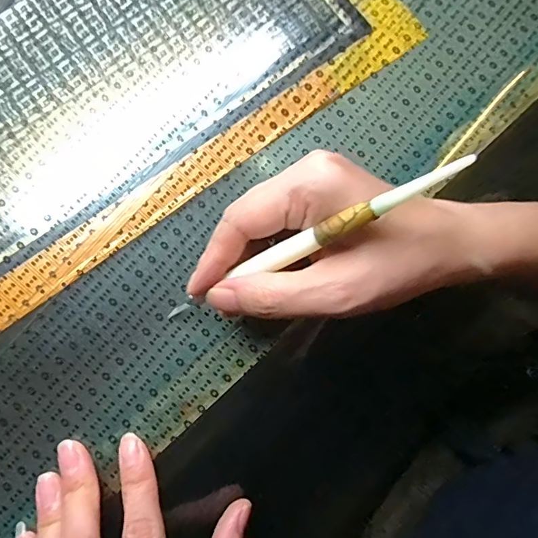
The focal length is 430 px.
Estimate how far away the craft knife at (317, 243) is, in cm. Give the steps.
Edge pixels: (171, 310), (478, 157)
Physical size parallel to the image plane ≈ 14.9 cm
Size in pixels = sqrt((478 - 171)^2 + (310 - 157)^2) = 343 px
Depth = focal length * physical size / size in pixels = 430 * 14.9 / 343 = 18.7 cm
